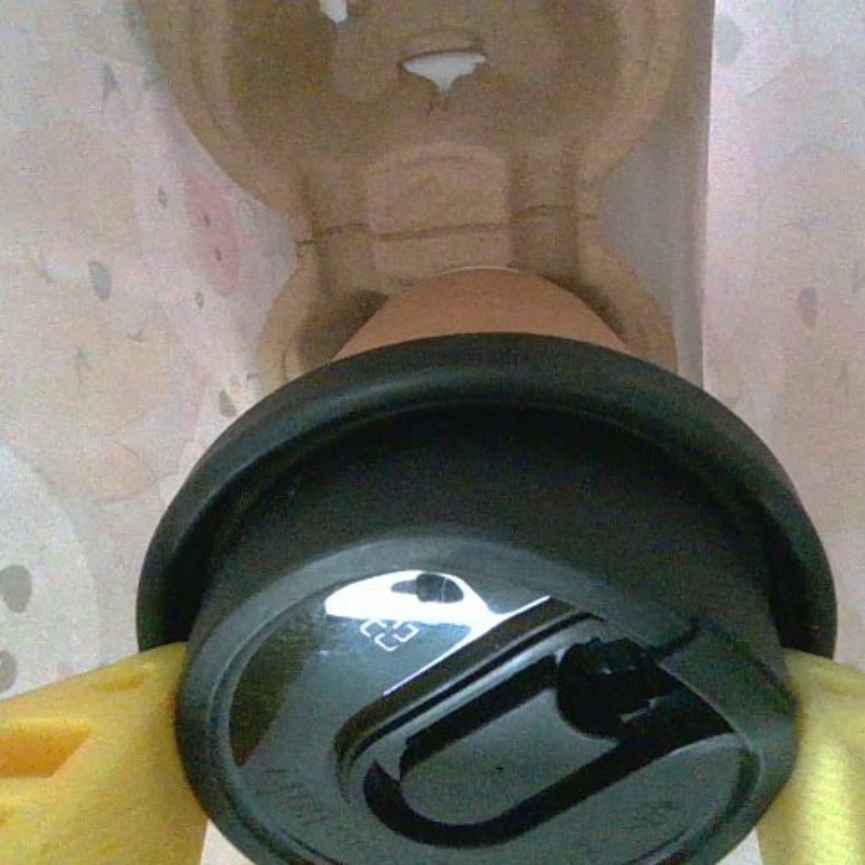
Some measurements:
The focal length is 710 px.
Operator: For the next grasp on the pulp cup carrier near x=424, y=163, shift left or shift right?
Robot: Left.
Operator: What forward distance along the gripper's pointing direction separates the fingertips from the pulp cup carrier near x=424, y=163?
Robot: 9.3 cm.
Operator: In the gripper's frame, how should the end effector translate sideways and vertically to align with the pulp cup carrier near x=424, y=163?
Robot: Left by 1.3 cm, up by 5.6 cm.
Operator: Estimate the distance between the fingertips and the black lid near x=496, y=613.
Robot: 3.1 cm.
